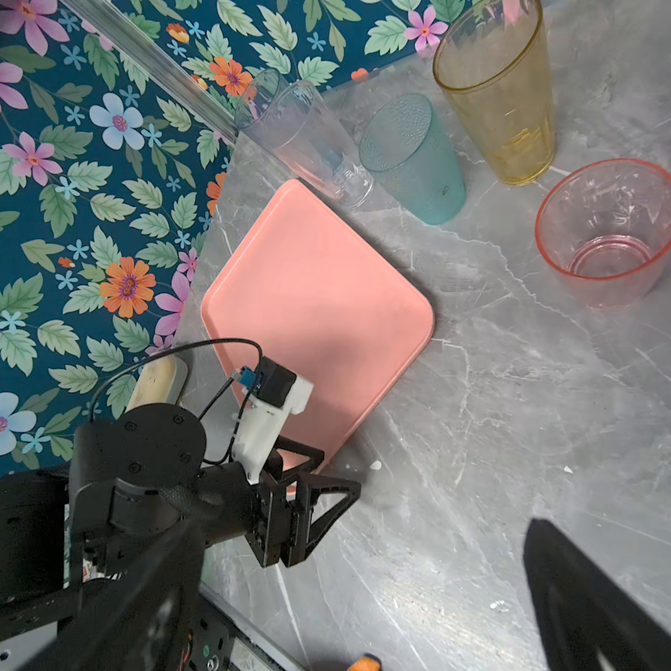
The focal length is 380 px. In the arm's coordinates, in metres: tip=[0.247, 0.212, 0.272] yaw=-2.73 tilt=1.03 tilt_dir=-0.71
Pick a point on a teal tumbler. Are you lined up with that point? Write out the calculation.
Teal tumbler: pixel (404, 147)
Going straight down, the gripper lands at: (552, 520)
Offset right in the picture ≈ -0.046 m
Offset up in the picture ≈ 0.280 m
Picture right, in the arm's axes = (cos(yaw), sin(yaw)) = (cos(-2.73), sin(-2.73)) = (-0.916, -0.400)
Picture up, in the arm's axes = (-sin(yaw), cos(yaw)) = (0.400, -0.916)
Move = offset right * picture right + offset up * picture up = -0.046 * (-0.916, -0.400) + 0.280 * (0.400, -0.916) = (0.154, -0.238) m
Target = tip + move = (0.247, 0.212) + (0.154, -0.238) = (0.401, -0.026) m
Length of the move = sqrt(0.154^2 + (-0.238)^2) = 0.283 m
Lined up (within 0.02 m)? 0.283 >= 0.02, so no
